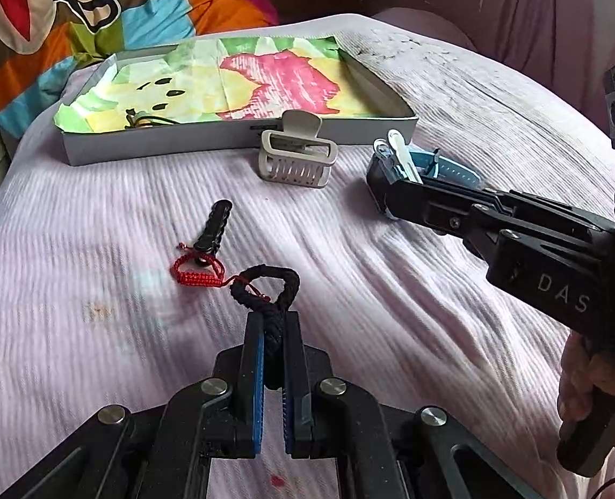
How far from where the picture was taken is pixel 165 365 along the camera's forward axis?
0.462 ft

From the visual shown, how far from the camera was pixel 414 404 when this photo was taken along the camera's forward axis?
0.149 metres

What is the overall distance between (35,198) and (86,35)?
45.19 inches

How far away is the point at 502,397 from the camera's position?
0.153 m

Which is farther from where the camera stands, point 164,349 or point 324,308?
point 324,308

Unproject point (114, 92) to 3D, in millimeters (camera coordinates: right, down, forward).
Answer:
(-236, -197, 324)

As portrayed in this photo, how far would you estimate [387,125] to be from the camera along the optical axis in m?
0.295

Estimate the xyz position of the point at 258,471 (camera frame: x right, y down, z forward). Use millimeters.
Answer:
(-17, 93, 114)

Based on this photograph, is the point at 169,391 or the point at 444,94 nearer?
the point at 169,391

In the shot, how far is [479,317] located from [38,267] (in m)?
0.280

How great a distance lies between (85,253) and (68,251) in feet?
0.039

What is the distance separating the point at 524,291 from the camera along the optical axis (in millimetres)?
88

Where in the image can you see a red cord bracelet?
[198, 271]

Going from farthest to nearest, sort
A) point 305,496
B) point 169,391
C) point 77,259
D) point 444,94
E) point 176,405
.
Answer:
point 444,94 > point 77,259 > point 169,391 > point 305,496 > point 176,405

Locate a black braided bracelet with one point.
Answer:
[267,292]

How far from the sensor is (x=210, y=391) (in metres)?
0.074

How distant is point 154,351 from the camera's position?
0.144 m

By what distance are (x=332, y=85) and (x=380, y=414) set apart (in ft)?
1.367

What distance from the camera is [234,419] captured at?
7.1cm
